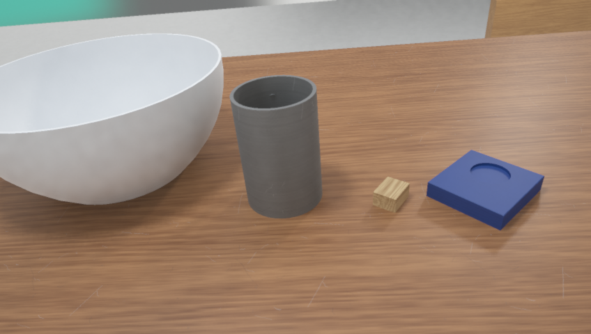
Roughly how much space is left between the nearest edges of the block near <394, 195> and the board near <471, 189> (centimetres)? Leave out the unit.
1.6
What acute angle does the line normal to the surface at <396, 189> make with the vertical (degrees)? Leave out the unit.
0
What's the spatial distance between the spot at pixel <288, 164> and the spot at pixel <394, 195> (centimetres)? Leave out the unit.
9.8
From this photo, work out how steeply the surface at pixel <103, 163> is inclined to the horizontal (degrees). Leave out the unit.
74
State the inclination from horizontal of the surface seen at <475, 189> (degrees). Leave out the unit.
0
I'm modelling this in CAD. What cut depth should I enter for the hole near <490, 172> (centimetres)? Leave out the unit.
0.3
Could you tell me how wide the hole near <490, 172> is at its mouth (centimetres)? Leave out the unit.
3.4
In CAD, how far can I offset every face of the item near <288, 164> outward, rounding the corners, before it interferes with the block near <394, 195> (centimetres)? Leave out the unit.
4.8
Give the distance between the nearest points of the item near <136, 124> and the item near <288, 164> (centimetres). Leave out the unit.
3.4
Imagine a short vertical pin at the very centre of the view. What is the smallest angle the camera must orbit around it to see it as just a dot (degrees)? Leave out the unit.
57
